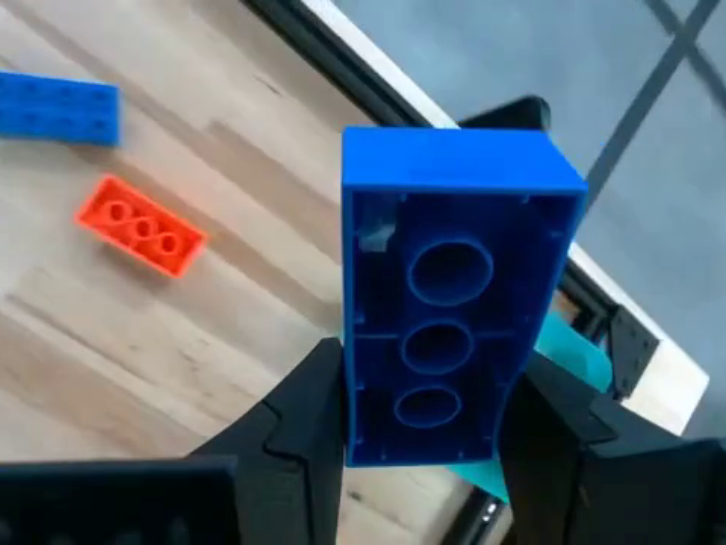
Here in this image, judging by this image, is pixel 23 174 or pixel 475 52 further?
pixel 475 52

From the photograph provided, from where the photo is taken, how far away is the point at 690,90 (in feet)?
5.605

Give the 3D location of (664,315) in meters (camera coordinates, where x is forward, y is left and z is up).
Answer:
(1.701, -1.059, -0.151)

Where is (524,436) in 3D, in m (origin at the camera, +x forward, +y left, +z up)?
(0.071, -0.024, -0.024)

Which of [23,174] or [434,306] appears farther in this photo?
[23,174]

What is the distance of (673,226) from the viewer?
5.587ft

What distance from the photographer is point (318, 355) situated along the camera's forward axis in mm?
96

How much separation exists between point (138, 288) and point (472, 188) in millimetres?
293

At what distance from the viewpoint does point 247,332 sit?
33.6cm

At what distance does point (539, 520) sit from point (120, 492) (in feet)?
0.190

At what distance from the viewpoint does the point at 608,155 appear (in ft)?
5.195

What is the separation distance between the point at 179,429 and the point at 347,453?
0.874 feet

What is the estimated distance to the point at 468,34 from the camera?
140.1cm

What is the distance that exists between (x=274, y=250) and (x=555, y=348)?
22.6 cm

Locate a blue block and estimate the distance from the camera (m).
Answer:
(457, 280), 0.075 m

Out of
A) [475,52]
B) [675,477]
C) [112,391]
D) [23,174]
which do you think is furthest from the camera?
[475,52]

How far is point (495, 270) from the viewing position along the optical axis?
7.8 centimetres

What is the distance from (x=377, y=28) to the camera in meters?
1.309
